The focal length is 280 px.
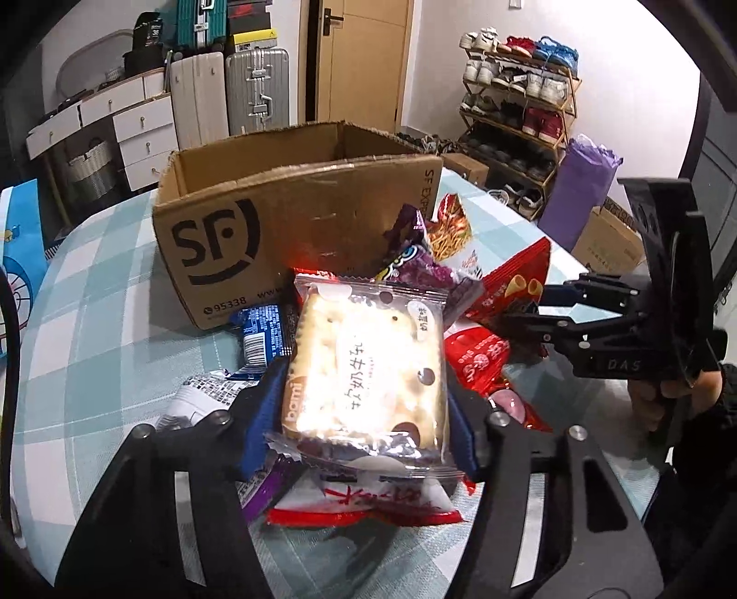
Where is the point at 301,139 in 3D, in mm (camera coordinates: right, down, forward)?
(-66, -171, 290)

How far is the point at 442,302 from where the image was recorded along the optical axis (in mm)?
127

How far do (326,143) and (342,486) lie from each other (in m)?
0.323

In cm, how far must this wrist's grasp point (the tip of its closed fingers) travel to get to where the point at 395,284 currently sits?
4.1

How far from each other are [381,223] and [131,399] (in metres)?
0.235

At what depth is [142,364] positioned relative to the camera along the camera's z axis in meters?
0.177

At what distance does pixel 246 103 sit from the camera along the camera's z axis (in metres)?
1.250

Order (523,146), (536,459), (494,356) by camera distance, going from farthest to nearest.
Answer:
(523,146) > (494,356) > (536,459)

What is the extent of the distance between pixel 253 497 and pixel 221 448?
0.055 meters

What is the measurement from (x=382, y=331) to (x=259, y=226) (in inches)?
3.96

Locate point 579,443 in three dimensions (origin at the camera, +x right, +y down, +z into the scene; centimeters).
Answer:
(6.3, 4.4, 5.3)

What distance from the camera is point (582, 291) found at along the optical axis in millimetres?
162

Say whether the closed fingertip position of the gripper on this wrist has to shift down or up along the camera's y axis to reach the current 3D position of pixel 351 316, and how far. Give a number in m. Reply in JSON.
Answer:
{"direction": "up", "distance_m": 0.023}

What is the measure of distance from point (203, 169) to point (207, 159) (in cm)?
1.2

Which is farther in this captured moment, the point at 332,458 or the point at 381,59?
the point at 381,59

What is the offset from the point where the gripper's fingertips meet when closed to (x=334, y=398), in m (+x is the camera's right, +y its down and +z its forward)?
(-0.008, 0.003, -0.039)

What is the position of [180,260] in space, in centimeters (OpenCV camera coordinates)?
(-11.2, -1.8, 15.3)

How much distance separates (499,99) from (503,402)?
1906 millimetres

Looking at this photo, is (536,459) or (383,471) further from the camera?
(383,471)

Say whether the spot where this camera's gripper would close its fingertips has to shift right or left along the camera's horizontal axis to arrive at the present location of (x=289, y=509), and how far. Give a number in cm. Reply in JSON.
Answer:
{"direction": "left", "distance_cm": 3.1}

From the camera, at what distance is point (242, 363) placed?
0.633 feet

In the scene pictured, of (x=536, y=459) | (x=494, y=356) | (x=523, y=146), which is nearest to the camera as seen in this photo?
(x=536, y=459)

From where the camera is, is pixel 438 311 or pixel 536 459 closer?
pixel 536 459

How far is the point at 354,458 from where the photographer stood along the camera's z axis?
8.0 cm

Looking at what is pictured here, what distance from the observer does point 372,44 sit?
1.611 m

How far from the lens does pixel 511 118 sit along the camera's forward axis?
1234 mm

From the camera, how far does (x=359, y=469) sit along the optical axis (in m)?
0.082
